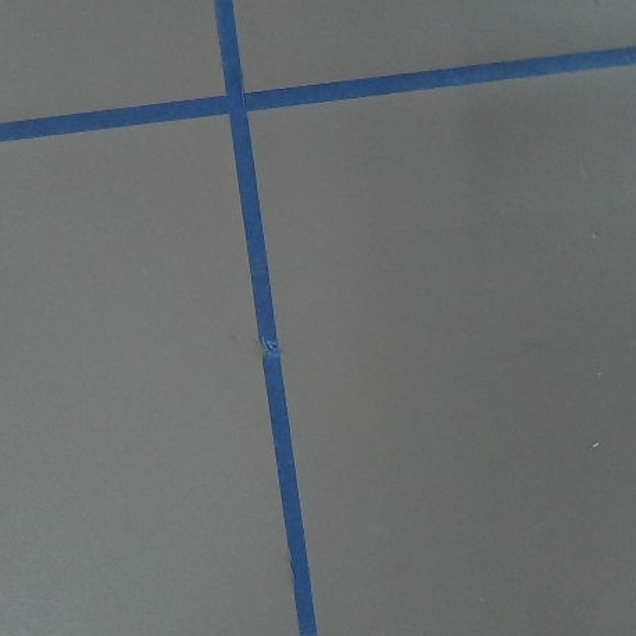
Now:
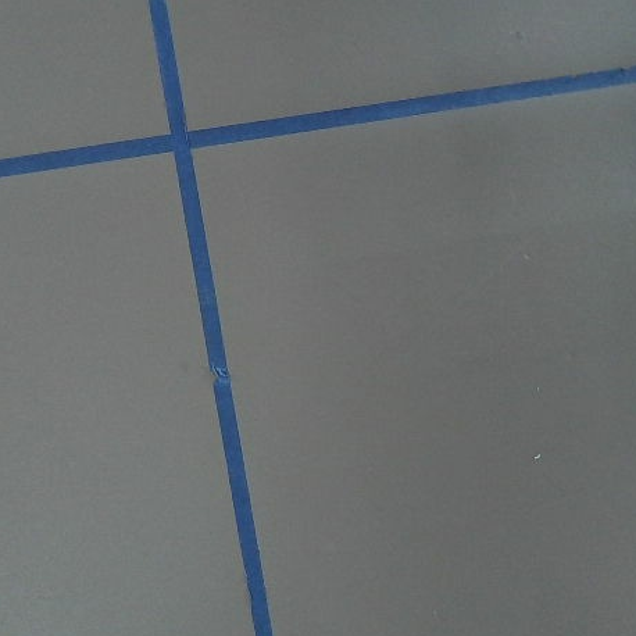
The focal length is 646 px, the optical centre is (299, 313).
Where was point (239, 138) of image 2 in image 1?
[297, 101]
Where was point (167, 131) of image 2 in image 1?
[223, 92]
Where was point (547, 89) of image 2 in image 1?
[624, 59]
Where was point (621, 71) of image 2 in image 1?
out of view
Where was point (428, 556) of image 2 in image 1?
[477, 542]
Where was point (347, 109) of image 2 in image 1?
[412, 73]
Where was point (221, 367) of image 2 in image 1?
[271, 340]
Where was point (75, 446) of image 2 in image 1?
[119, 416]
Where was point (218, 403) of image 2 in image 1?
[267, 377]
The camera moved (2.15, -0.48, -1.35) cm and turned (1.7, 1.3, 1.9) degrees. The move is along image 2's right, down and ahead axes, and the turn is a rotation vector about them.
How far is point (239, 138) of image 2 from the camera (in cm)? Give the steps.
Match in image 1: (297, 101)
Lens distortion: small
With the camera's turn undone = (297, 101) rotated by (-1.7, -1.3, -1.9) degrees = (276, 122)
Parallax in x = 276 - 239 = 37 px
Pixels from centre = 276 - 299 = -23 px
Depth = (focal length * move right - pixels from centre * move ahead) / parallax = (646 * 2.15 - (-23) * (-1.35)) / 37 = (1388.9 - 31.05) / 37 = 1357.85 / 37 = 36.7 cm
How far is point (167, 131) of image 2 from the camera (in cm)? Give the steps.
Match in image 1: (223, 92)
Lens distortion: small
With the camera's turn undone = (223, 92) rotated by (-1.7, -1.3, -1.9) degrees = (202, 115)
Parallax in x = 202 - 167 = 35 px
Pixels from centre = 202 - 299 = -97 px
Depth = (focal length * move right - pixels from centre * move ahead) / parallax = (646 * 2.15 - (-97) * (-1.35)) / 35 = (1388.9 - 130.95) / 35 = 1257.95 / 35 = 35.9 cm
